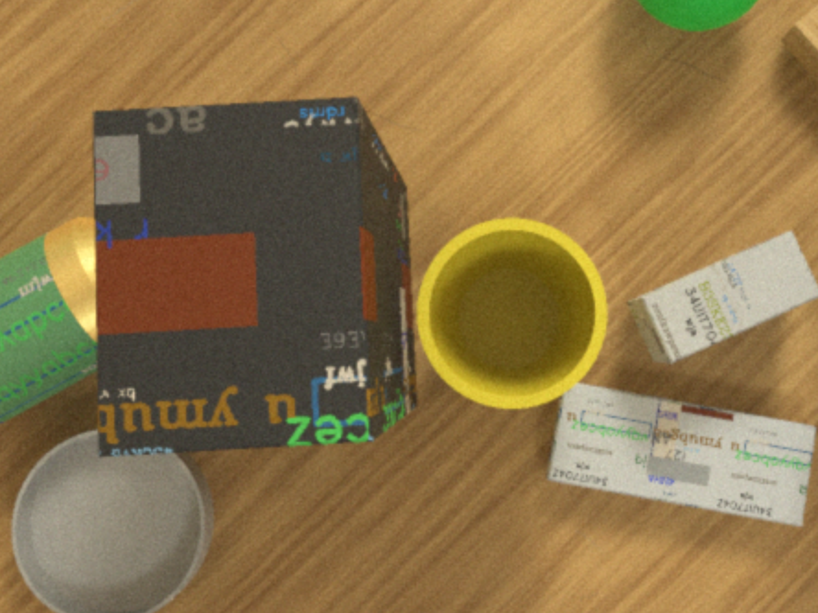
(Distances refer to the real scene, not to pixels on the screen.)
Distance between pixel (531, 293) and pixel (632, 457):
7.3cm
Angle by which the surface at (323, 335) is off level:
0 deg
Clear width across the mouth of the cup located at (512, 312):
5.3cm
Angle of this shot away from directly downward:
5 deg
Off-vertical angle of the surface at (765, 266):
90 deg
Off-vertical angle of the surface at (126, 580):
90 deg
